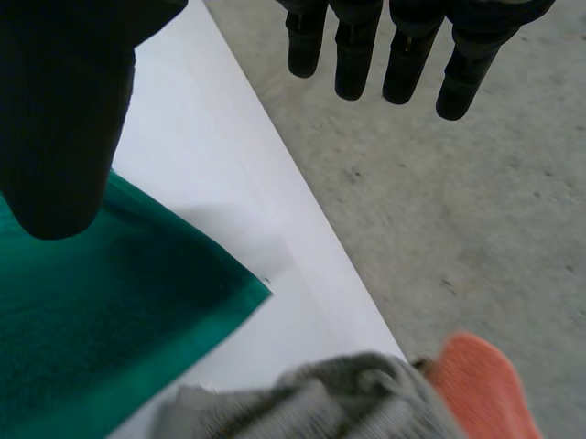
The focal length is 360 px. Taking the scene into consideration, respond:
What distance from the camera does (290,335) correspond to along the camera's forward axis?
44.8cm

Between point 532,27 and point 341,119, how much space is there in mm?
261

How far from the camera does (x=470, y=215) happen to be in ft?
1.61

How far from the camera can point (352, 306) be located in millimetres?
543

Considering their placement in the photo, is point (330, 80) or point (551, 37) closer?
point (551, 37)

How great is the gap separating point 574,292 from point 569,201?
0.11m

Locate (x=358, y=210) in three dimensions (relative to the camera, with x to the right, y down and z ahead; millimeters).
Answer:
(106, -9, 561)

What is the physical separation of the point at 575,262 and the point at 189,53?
599 millimetres

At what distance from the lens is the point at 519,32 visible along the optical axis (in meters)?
0.45

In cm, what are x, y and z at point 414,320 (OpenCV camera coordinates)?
(18.7, 15.7, 54.1)

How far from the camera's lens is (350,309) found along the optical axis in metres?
0.54

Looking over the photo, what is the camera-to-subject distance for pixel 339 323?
51.2 cm

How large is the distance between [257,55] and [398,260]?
0.41 metres

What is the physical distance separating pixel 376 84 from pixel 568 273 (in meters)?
0.36

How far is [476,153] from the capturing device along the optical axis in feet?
1.57

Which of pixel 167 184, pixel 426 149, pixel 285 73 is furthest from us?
pixel 285 73

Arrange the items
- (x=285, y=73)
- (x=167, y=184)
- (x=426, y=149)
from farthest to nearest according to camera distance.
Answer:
(x=285, y=73) > (x=426, y=149) > (x=167, y=184)

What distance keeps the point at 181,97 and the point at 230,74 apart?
0.420ft

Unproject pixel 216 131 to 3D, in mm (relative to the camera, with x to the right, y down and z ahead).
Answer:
(-104, -121, 513)

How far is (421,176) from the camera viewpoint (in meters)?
0.51

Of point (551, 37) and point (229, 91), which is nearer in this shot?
point (551, 37)

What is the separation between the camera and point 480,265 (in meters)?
0.49
